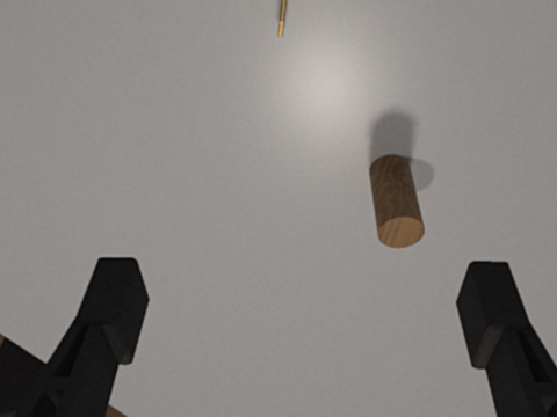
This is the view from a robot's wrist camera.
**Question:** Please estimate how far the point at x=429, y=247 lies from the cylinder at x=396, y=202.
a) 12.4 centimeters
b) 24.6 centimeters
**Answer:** a

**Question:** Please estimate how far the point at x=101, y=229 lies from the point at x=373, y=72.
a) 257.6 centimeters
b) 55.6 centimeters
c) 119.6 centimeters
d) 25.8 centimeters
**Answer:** d

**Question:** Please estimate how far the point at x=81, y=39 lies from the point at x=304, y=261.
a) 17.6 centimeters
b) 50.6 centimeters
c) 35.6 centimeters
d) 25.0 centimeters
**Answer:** d

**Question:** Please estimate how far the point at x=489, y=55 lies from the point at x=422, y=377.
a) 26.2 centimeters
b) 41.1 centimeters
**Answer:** b

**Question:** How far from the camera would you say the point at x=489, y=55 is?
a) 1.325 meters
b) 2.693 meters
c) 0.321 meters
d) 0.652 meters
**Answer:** c

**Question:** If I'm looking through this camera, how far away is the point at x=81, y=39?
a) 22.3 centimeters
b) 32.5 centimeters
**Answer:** b

